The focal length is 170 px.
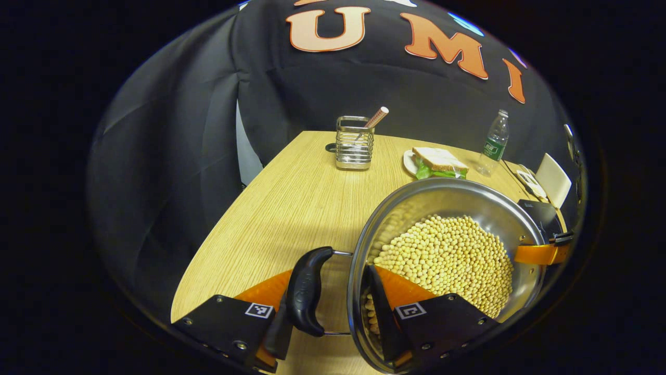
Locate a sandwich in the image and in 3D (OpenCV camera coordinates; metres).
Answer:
(437, 162), at (0.176, -0.052, 0.236)

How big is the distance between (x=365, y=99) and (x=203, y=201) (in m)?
0.71

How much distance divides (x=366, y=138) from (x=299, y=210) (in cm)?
19.2

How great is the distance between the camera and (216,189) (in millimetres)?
528

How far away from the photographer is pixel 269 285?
9.3 cm

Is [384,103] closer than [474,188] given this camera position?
No

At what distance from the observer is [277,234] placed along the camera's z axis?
189mm

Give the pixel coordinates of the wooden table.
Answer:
(291,203)

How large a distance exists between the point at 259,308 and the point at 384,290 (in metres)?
0.08

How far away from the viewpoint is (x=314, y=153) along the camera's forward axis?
381mm

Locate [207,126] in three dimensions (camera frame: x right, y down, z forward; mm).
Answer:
(-431, -249, 417)

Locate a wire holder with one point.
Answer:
[355, 143]

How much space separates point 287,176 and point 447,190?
259mm

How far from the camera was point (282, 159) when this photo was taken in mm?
366

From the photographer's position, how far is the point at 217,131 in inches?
18.09

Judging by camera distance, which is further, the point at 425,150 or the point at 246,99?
the point at 246,99

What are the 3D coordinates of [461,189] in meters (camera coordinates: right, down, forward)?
(0.159, 0.000, 0.159)

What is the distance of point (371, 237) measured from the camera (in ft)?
0.38

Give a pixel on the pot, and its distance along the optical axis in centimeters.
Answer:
(447, 261), 13.3 centimeters

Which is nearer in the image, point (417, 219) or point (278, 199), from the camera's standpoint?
point (417, 219)

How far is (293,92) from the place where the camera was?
1.707 feet
